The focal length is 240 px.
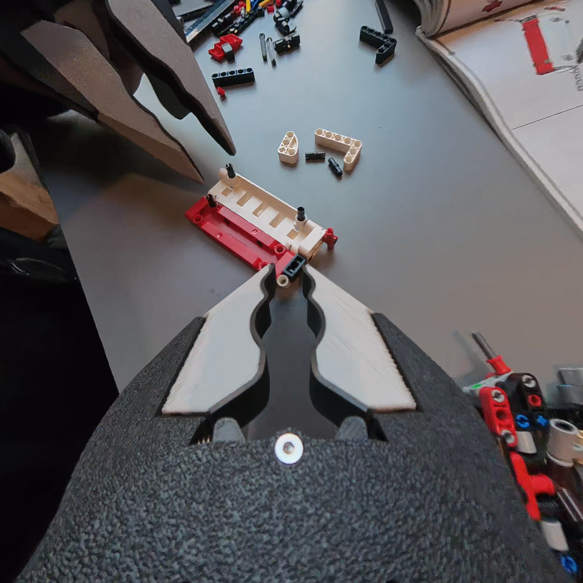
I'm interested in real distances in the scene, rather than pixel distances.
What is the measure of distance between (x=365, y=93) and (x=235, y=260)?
7.32 inches

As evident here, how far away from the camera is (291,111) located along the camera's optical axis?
0.214m

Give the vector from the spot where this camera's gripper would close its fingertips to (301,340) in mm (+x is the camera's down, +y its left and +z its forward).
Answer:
(45, -7, 1)

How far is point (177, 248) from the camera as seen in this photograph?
0.600ft

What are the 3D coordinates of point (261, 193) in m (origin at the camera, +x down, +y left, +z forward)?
(-0.071, 0.022, 0.178)

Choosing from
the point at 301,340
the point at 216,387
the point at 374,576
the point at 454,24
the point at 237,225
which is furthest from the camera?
the point at 454,24

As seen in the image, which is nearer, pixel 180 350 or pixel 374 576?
pixel 374 576

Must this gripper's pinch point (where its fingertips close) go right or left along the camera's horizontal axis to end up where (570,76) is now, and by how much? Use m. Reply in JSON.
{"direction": "right", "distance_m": 0.216}

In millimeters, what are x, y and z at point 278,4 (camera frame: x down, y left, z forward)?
(-302, 14, 257)

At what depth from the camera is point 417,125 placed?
19.7cm

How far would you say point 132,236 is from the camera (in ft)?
0.623

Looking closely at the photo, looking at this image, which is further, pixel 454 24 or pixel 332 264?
pixel 454 24

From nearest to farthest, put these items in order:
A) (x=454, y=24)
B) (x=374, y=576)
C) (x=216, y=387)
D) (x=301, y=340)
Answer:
1. (x=374, y=576)
2. (x=216, y=387)
3. (x=301, y=340)
4. (x=454, y=24)

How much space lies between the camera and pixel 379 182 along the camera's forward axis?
184 millimetres

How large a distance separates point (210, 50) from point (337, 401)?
333 mm

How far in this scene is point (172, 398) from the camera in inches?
2.56

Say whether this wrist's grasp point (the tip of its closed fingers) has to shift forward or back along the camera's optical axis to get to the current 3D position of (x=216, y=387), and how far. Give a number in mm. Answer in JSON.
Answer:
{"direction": "back", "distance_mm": 85}

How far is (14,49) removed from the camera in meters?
0.122

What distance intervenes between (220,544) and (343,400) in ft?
0.128

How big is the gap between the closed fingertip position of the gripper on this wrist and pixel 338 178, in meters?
0.089

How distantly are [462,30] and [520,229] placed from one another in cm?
19.3

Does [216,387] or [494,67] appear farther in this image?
[494,67]

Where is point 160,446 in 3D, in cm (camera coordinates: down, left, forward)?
(3.5, 3.0, 5.5)

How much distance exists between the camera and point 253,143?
0.679 feet

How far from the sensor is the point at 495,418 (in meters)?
0.109

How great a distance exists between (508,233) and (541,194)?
4.0cm

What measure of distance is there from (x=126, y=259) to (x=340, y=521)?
0.670ft
